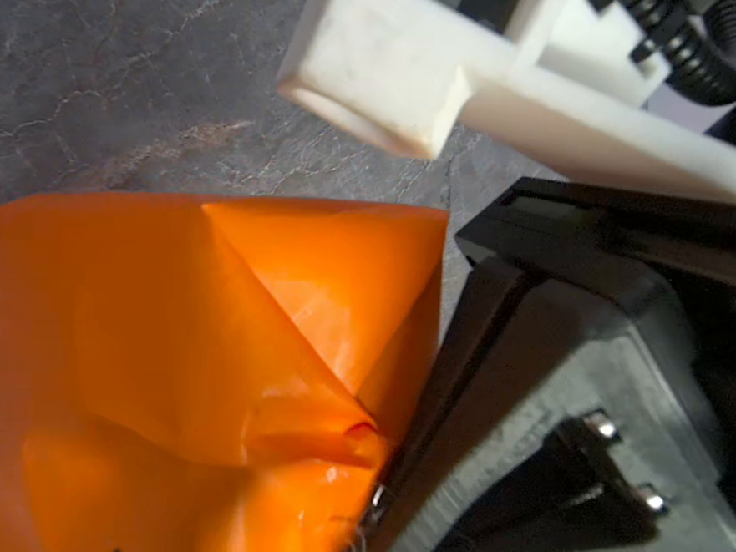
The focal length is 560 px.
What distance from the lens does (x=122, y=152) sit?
0.22m

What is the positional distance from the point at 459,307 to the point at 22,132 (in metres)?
0.17

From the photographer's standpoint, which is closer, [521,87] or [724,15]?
[521,87]

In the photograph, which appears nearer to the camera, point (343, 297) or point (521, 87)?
point (521, 87)

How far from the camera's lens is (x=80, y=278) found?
0.14 meters

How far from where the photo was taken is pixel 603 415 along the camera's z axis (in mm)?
116

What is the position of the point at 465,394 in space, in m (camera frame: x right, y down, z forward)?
(0.020, 0.024, 0.127)

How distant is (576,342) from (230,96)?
0.657 ft

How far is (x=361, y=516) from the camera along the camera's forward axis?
132mm

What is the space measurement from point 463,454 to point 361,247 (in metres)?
0.05

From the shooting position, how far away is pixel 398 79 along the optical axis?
0.09m

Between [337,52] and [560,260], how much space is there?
0.07m

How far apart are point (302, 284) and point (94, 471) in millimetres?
69

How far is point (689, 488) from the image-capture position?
0.12 m

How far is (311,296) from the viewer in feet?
0.40

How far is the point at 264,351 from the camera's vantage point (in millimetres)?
114

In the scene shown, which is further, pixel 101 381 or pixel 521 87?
pixel 101 381

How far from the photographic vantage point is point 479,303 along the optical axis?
0.14m

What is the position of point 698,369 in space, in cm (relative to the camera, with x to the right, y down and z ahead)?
(5.9, 1.6, 11.3)

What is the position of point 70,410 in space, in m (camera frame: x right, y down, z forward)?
(-0.077, 0.033, 0.137)

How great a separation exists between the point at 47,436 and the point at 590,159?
5.77 inches
